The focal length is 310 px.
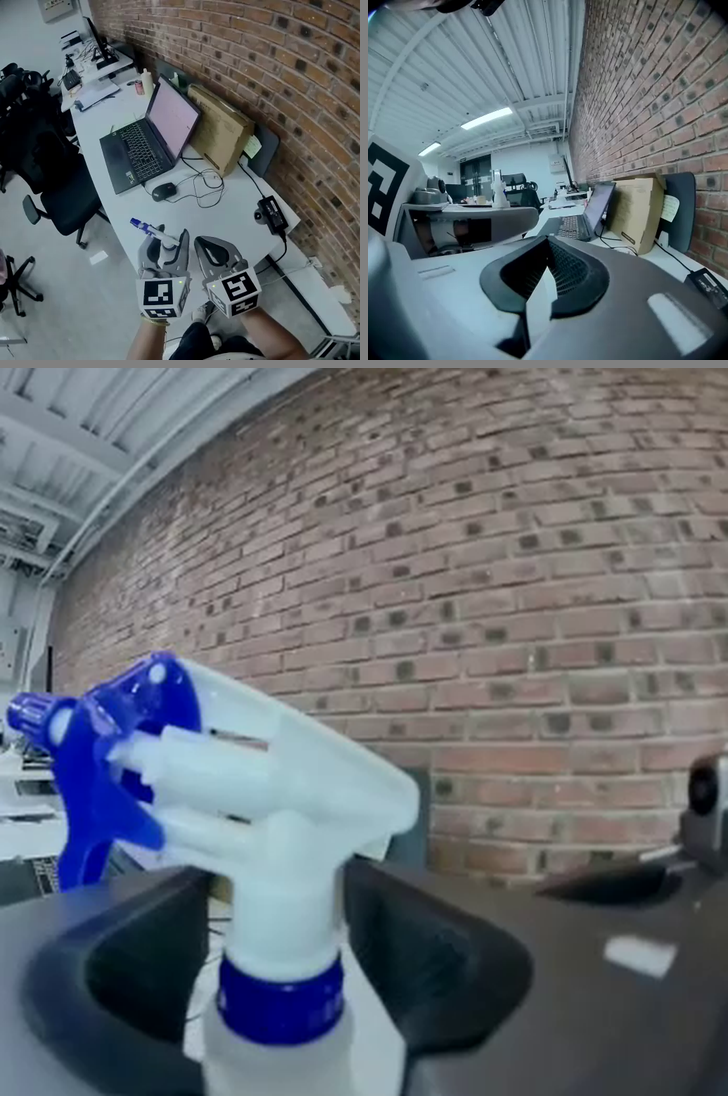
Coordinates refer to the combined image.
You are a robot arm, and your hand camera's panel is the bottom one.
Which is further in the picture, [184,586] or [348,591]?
[184,586]

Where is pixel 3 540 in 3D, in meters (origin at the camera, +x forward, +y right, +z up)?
(1.158, -2.723, 1.539)

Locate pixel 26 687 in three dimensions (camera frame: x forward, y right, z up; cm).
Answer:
(163.2, -274.3, 34.0)

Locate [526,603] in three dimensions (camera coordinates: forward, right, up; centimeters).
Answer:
(56.3, 31.0, 22.9)

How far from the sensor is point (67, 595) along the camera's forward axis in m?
1.605

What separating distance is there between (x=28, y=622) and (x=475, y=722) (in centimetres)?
328.1

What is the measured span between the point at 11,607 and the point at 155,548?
201.9 cm

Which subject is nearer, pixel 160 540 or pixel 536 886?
pixel 536 886

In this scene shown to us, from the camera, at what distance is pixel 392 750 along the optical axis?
0.636 metres

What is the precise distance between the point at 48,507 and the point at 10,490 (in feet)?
1.042

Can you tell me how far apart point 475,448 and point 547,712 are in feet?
2.019

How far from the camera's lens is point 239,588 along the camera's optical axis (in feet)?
2.754

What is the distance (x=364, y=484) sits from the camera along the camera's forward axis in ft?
2.297

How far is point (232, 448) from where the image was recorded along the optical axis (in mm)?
933

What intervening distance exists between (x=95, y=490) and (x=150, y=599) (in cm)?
149.6

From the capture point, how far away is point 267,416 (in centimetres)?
87.4

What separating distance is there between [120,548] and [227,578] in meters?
1.136

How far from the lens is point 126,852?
440 mm

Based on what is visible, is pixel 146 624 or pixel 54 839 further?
pixel 146 624

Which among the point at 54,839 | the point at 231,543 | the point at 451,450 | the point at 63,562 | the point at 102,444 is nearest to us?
the point at 54,839

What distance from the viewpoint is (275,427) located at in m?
0.850

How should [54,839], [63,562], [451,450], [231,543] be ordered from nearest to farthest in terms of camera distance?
[54,839] → [451,450] → [231,543] → [63,562]

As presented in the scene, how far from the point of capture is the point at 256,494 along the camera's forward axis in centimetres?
85.2
